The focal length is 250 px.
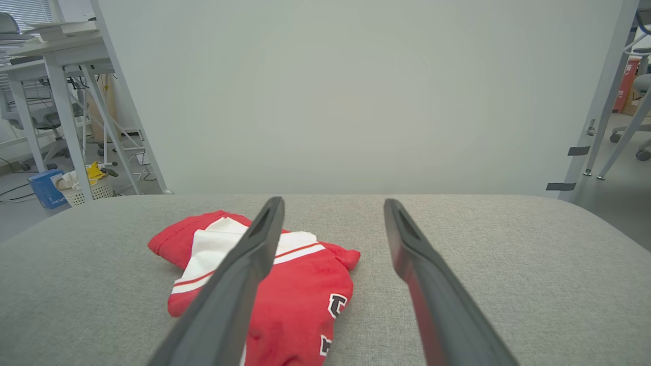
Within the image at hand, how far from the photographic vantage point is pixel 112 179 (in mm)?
1690

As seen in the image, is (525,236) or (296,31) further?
(296,31)

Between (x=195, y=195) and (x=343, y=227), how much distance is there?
1.126ft

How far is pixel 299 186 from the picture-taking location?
0.740 metres

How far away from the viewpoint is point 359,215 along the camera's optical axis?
0.402 metres

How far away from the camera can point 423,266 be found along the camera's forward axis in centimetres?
7.4

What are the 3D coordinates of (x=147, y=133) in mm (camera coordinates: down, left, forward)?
(-153, 555, 770)

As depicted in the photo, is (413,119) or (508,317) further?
(413,119)

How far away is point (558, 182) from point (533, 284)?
0.510 metres

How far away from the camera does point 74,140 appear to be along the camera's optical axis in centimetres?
100.5

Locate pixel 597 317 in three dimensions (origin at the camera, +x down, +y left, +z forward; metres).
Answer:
(0.128, -0.258, 0.218)

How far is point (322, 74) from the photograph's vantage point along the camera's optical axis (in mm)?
588

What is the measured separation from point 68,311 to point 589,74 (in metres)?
0.947

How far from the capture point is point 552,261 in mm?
285

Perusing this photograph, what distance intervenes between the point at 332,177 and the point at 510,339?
0.538 meters

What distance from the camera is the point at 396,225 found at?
90 mm

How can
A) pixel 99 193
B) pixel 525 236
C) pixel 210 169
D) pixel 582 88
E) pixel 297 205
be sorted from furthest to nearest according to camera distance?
1. pixel 99 193
2. pixel 210 169
3. pixel 582 88
4. pixel 297 205
5. pixel 525 236

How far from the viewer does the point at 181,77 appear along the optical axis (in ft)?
2.170

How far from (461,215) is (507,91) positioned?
0.348 m

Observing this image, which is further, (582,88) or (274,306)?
(582,88)

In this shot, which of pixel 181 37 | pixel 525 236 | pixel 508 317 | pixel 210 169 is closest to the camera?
pixel 508 317

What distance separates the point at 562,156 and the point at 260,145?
2.485 feet

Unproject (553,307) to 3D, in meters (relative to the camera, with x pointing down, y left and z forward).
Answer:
(0.121, -0.222, 0.231)
